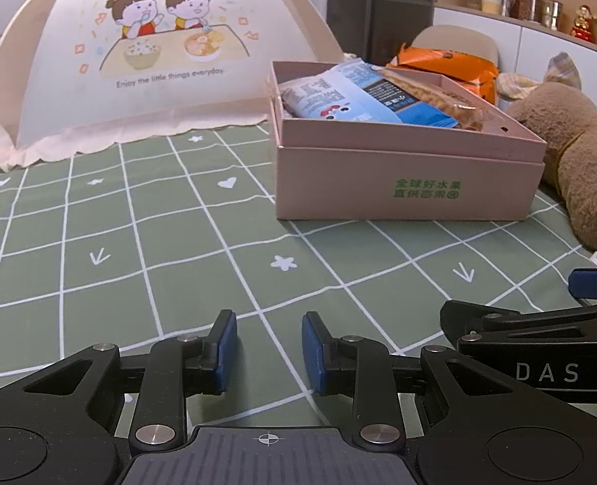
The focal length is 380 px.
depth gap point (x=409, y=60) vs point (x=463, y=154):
189 mm
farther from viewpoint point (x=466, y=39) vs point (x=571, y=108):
point (x=466, y=39)
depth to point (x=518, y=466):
48 mm
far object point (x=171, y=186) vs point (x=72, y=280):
point (x=171, y=186)
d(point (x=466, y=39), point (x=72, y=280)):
1334 mm
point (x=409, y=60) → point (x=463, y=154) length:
253 mm
